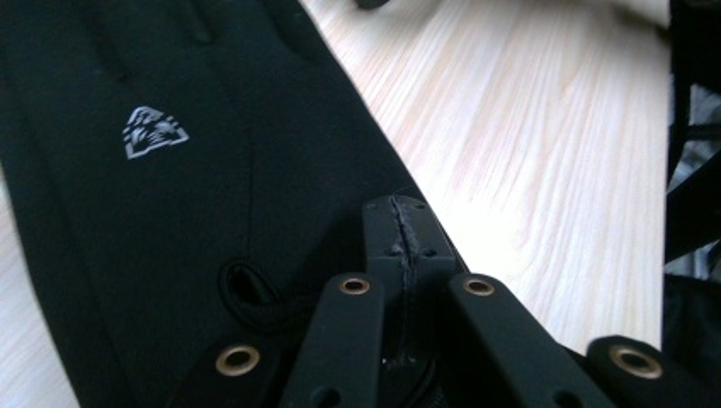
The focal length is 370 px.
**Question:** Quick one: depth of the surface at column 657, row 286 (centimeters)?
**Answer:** 16.1 centimeters

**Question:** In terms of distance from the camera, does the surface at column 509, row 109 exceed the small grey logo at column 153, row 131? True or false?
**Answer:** True

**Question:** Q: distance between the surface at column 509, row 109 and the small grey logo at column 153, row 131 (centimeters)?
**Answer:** 15.4 centimeters

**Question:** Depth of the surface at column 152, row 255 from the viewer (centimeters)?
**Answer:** 9.2 centimeters

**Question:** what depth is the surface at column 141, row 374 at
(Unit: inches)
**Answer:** 3.2 inches

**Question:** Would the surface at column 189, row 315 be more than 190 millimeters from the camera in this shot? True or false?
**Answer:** False

